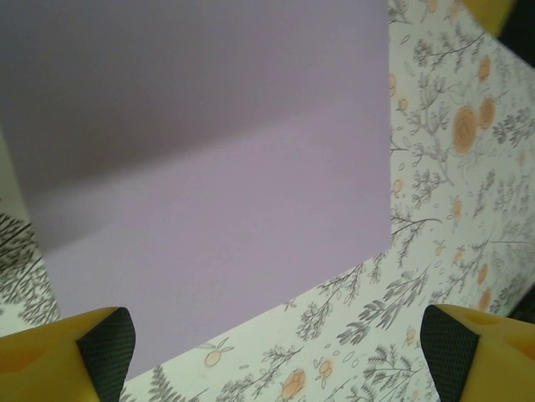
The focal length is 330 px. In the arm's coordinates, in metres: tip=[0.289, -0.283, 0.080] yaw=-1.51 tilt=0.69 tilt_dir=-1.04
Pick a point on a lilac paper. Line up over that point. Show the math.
Lilac paper: pixel (209, 167)
Spot straight below the gripper: (190, 261)
Gap right in the image ≈ 0.011 m
Gap up in the image ≈ 0.040 m
Image right, in the arm's axes = (cos(yaw), sin(yaw)) = (cos(-1.51), sin(-1.51)) = (0.061, -0.998)
Image up, in the arm's axes = (-sin(yaw), cos(yaw)) = (0.998, 0.061)
Move = gap right · image right + gap up · image up = 0.011 · (0.061, -0.998) + 0.040 · (0.998, 0.061) = (0.041, -0.009) m
New position = tip + move = (0.289, -0.283) + (0.041, -0.009) = (0.330, -0.292) m
Distance to move = √(0.041² + (-0.009)²) = 0.042 m
Lined up before moving (within 0.02 m)? 0.042 ≥ 0.02, so no
